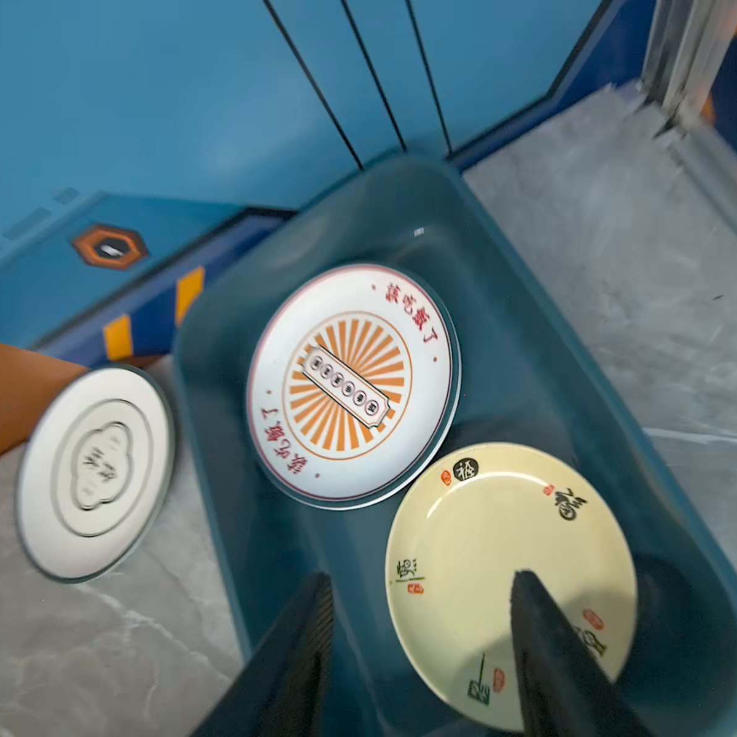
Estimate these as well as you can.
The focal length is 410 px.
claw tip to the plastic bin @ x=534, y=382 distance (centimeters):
21.8
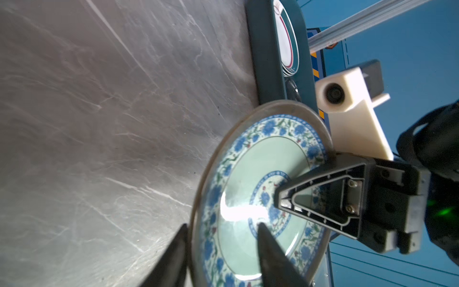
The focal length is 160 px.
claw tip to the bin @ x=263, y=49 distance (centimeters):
35.7
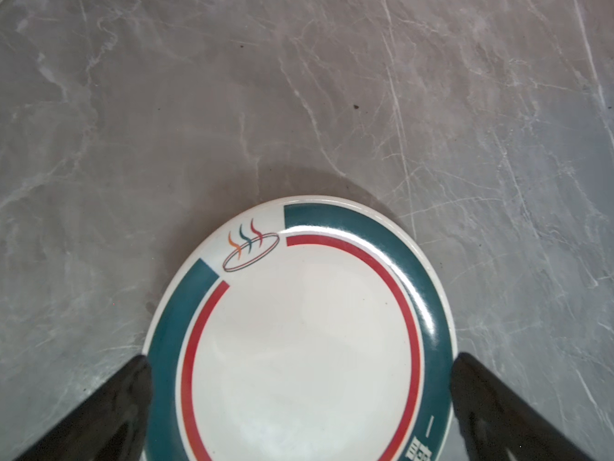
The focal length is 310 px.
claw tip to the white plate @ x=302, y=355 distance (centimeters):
9.5
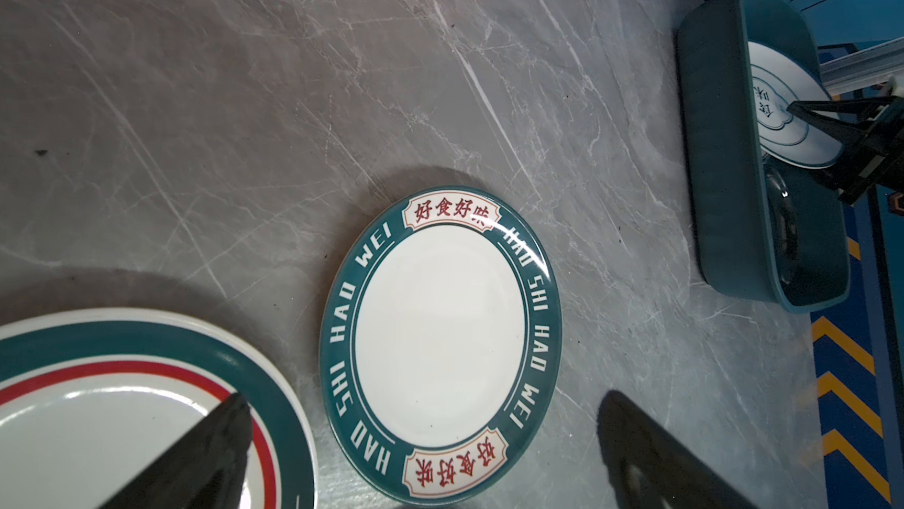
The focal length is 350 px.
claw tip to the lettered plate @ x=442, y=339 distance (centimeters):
14.7
